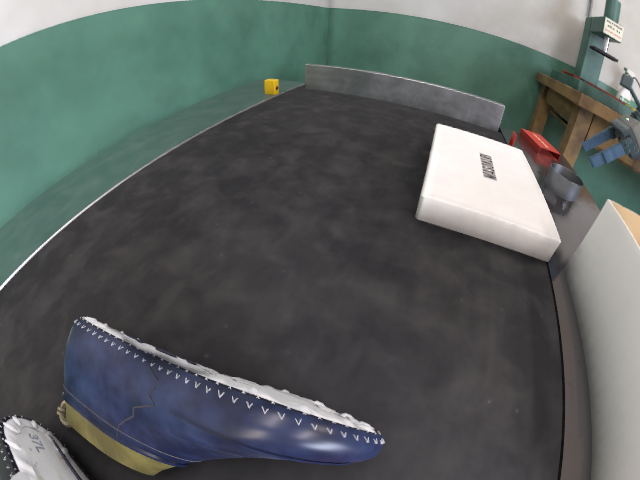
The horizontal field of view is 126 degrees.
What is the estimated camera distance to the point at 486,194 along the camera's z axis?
0.34 m

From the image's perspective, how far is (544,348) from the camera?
0.702 feet

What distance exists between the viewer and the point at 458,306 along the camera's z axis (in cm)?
25.6

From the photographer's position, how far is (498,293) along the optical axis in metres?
0.27

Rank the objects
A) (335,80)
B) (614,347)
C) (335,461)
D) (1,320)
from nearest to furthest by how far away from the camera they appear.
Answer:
1. (335,461)
2. (614,347)
3. (1,320)
4. (335,80)

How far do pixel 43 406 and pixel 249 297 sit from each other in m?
0.24

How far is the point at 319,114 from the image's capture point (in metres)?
0.64

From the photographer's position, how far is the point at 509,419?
16.9 centimetres

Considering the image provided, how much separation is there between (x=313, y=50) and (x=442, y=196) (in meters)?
1.47

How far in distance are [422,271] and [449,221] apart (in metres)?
0.09

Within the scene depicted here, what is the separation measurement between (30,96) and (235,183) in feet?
1.72

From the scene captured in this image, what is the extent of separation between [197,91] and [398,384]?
959mm

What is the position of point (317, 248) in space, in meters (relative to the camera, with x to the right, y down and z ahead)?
(-0.003, 0.009, 0.308)

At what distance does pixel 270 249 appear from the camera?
0.30 metres

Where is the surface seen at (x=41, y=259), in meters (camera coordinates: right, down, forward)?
(-0.382, 0.027, 0.268)

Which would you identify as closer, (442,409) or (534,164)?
(442,409)

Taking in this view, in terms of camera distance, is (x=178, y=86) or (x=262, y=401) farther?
(x=178, y=86)

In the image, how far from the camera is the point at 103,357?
13.2 centimetres

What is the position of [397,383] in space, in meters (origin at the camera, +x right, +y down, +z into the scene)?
(0.060, 0.111, 0.201)

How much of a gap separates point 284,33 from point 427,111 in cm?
82.7

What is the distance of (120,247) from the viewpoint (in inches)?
11.62

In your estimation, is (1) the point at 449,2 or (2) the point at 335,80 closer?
(2) the point at 335,80

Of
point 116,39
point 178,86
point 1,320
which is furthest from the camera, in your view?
point 178,86
